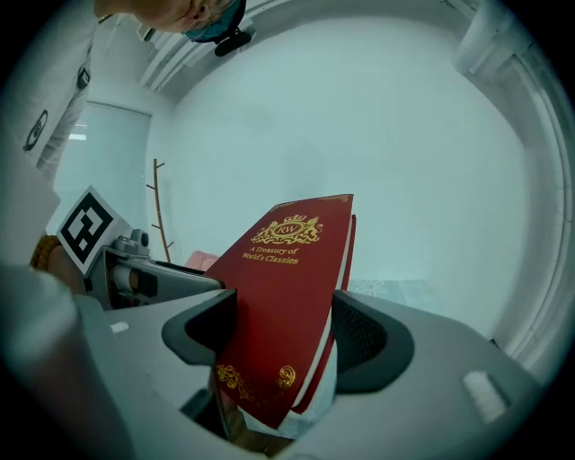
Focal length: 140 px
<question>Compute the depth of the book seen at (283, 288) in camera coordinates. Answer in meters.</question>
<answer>0.10</answer>
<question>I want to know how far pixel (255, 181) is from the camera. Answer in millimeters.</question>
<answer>782</answer>
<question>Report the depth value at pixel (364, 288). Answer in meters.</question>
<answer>0.56</answer>
